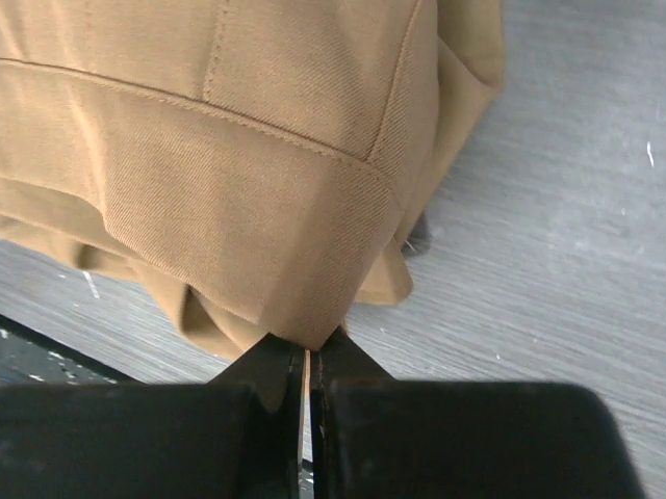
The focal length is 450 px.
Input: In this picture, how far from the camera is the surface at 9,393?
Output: It's 0.032 meters away.
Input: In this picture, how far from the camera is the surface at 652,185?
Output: It's 0.166 meters away.
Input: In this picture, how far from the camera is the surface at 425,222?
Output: It's 0.202 meters away.
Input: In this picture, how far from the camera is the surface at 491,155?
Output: It's 0.180 meters away.
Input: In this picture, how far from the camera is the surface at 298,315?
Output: It's 0.108 meters away.
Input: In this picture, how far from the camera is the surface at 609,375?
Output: It's 0.202 meters away.
